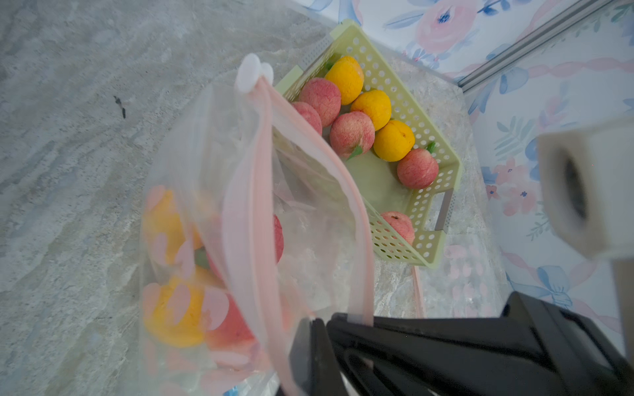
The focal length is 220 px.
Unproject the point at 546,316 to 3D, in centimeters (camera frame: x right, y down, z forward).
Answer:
(9.4, 4.3, 8.9)

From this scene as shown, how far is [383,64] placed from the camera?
0.345m

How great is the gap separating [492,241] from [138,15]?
2.565 feet

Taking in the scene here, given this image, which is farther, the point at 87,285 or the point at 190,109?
the point at 190,109

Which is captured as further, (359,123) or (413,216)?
(413,216)

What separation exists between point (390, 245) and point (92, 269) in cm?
33.0

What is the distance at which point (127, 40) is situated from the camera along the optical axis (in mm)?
247

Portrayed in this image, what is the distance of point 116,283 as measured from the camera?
0.203 m

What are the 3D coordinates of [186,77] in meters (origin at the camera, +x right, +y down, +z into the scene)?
(-0.153, -0.141, 0.270)

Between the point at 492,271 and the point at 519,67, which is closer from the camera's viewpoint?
the point at 492,271

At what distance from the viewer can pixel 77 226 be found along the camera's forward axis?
0.198 metres

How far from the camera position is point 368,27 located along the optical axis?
0.477 m

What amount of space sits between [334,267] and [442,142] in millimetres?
276

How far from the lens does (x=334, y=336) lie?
9.9 centimetres

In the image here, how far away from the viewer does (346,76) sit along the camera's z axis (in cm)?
32.9

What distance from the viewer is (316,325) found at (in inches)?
3.44

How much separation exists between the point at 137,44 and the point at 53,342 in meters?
0.282
